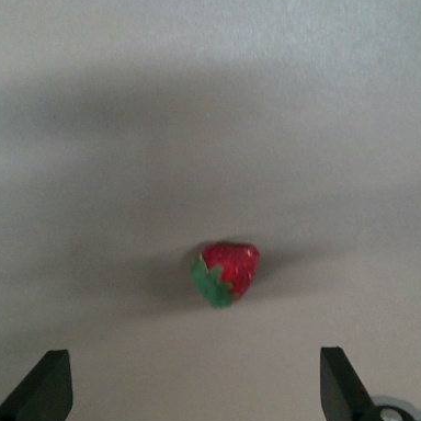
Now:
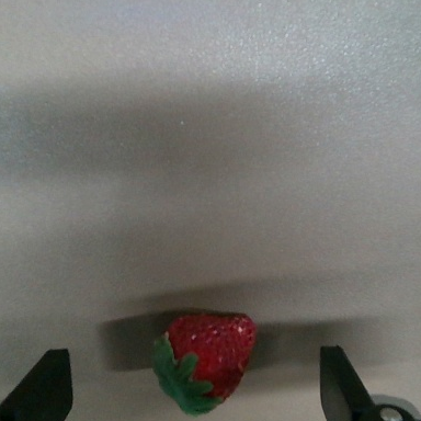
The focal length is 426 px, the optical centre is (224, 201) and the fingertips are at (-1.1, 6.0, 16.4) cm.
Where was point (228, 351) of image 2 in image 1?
[241, 265]
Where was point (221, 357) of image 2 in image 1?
[237, 268]
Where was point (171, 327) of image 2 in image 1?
[203, 250]
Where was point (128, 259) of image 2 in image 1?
[157, 197]
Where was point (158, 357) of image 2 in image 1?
[193, 269]
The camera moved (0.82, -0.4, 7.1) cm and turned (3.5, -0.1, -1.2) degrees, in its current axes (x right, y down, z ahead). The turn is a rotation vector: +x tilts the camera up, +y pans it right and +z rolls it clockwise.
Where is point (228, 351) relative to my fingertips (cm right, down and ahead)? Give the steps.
Same point in image 1: (241, 265)
Lens distortion: small
Corrected for the turn = (241, 265) rotated by (-3.5, 0.1, 1.2) degrees = (240, 292)
Parallax in y = 292 − 351 = -59 px
Pixels from centre = 292 − 201 = 91 px
Depth = (focal length × move down − pixels from centre × move ahead) / parallax = (426 × (-0.4) − 91 × 7.1) / (-59) = (-170.4 − 646.1) / (-59) = -816.5 / (-59) = 13.8 cm
Right of the camera = (x − centre x) × depth / focal length = (228 − 224) × 13.8 / 426 = 0.1 cm
Down from the camera = (y − centre y) × depth / focal length = (351 − 201) × 13.8 / 426 = 4.9 cm
From the fingertips = (right, down, depth) − fingertips = (0.1, 4.9, 13.8) − (-1.1, 6.0, 16.4) = (1.2, -1.1, -2.6) cm
Between the fingers? maybe
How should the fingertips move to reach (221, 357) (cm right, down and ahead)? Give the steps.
Same point in image 1: (237, 268)
Lens distortion: small
Corrected for the turn = (237, 268) rotated by (-3.5, 0.1, 1.2) degrees = (236, 295)
Parallax in y = 295 − 357 = -62 px
Pixels from centre = 295 − 201 = 94 px
Depth = (focal length × move down − pixels from centre × move ahead) / parallax = (426 × (-0.4) − 94 × 7.1) / (-62) = (-170.4 − 667.4) / (-62) = -837.8 / (-62) = 13.5 cm
Right of the camera = (x − centre x) × depth / focal length = (221 − 224) × 13.5 / 426 = -0.1 cm
Down from the camera = (y − centre y) × depth / focal length = (357 − 201) × 13.5 / 426 = 4.9 cm
From the fingertips = (right, down, depth) − fingertips = (-0.1, 4.9, 13.5) − (-1.1, 6.0, 16.4) = (1.0, -1.1, -2.9) cm
Between the fingers? maybe
